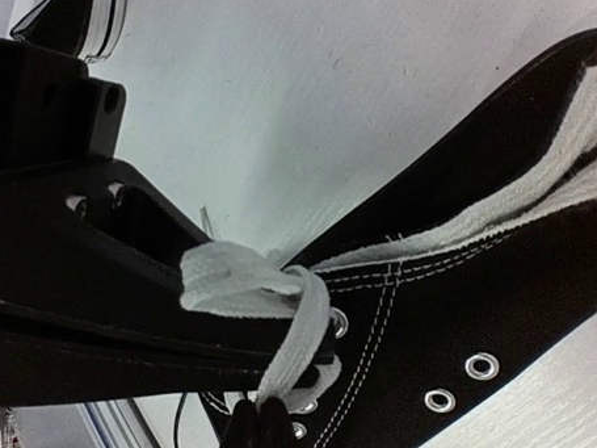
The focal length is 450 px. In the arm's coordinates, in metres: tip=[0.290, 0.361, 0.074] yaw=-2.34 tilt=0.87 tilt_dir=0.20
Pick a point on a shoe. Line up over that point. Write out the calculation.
Shoe: at (550, 204)
Where the gripper would land: (357, 365)
Offset right in the image: about 0.051 m
Offset up in the image: about 0.048 m
Image right, in the arm's axes = (cos(yaw), sin(yaw)) = (cos(-2.34), sin(-2.34)) = (-0.696, -0.718)
Image up, in the arm's axes = (-sin(yaw), cos(yaw)) = (0.718, -0.696)
Move = offset right * image right + offset up * image up = 0.051 * (-0.696, -0.718) + 0.048 * (0.718, -0.696) = (-0.001, -0.070) m
New position = tip + move = (0.290, 0.361) + (-0.001, -0.070) = (0.289, 0.291) m
Length of the move = sqrt((-0.001)^2 + (-0.070)^2) = 0.070 m
Lined up already (within 0.02 m)? 0.070 >= 0.02, so no
